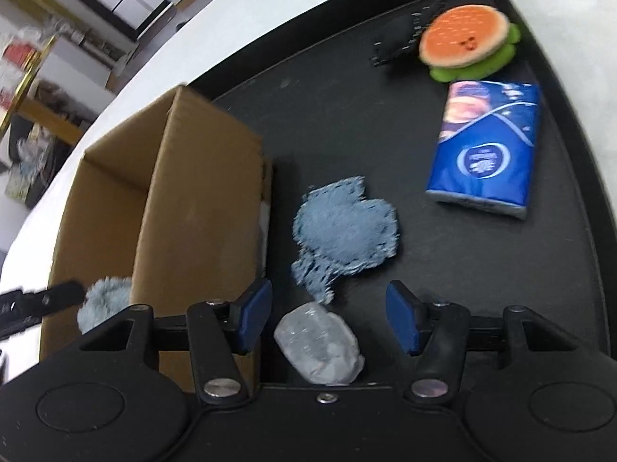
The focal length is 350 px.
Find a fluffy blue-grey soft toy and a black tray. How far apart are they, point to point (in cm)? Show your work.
Fluffy blue-grey soft toy: pixel (344, 234), depth ≈ 18.5 cm
Black tray: pixel (331, 117), depth ≈ 24.3 cm
Offset in the image plane ≈ 7.7 cm
Depth offset = 24.3 - 18.5 = 5.8 cm
Distance = √(offset in the image plane² + depth offset²) = √(7.7² + 5.8²) = 9.6 cm
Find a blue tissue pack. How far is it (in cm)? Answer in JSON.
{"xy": [488, 132], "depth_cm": 15.7}
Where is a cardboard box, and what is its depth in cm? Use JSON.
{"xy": [166, 204], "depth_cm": 15.6}
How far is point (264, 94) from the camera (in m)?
0.297
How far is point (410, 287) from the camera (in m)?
0.170
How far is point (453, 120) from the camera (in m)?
0.171
